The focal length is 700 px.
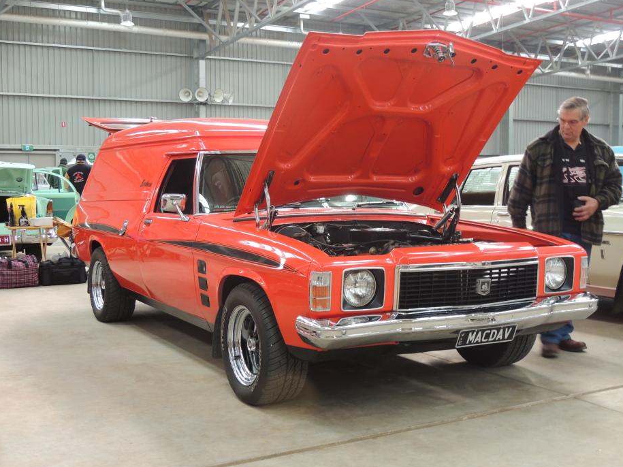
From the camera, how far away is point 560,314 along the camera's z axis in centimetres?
394

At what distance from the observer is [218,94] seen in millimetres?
21544

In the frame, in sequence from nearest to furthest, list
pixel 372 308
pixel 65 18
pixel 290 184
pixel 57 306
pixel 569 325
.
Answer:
pixel 372 308, pixel 290 184, pixel 569 325, pixel 57 306, pixel 65 18

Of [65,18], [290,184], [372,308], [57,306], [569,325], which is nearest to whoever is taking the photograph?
[372,308]

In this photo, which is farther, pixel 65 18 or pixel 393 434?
pixel 65 18

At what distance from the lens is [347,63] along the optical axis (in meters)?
3.73

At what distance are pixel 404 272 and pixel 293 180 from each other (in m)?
1.12

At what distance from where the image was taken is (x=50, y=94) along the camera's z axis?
67.1ft

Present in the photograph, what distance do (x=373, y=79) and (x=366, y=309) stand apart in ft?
4.41

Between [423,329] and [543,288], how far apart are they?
3.01ft

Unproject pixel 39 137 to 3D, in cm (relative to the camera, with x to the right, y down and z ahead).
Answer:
(-794, -280, 2056)

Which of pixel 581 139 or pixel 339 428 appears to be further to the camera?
pixel 581 139

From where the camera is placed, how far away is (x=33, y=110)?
20437 mm

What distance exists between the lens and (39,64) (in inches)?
800

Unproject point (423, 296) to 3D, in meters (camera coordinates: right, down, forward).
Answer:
(0.58, 0.33, 3.60)

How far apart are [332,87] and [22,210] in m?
7.50

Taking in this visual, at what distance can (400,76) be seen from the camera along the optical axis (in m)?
3.99

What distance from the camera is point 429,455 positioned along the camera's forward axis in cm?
321

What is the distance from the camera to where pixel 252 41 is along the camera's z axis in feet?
68.2

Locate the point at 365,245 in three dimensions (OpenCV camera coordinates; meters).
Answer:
(0.34, 0.08, 4.40)

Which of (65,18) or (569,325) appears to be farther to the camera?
(65,18)

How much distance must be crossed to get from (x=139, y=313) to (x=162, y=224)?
2157 millimetres

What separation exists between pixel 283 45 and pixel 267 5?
2.59 m
